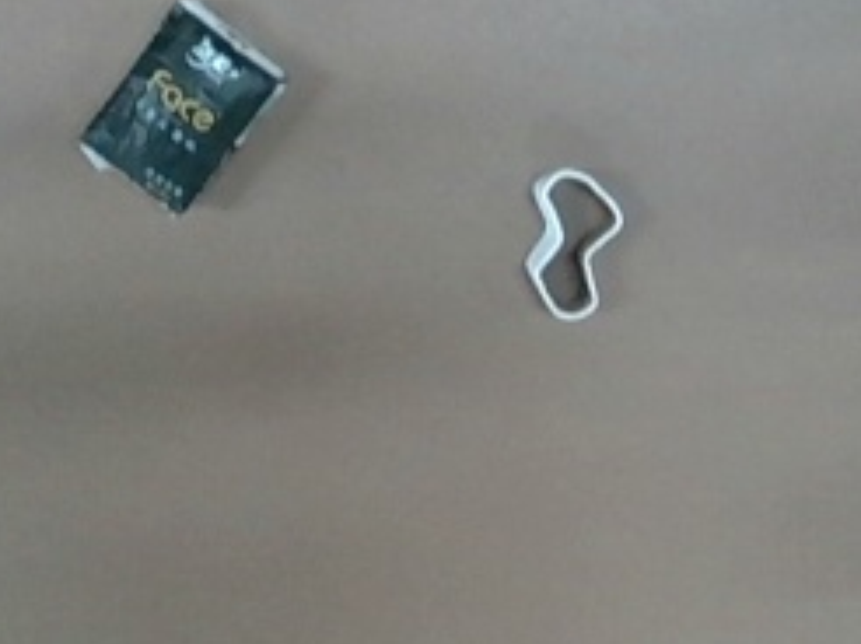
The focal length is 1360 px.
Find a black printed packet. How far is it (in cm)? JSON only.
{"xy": [201, 85], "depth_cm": 57.2}
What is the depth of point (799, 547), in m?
0.619
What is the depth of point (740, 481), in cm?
61.3
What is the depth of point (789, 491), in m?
0.613
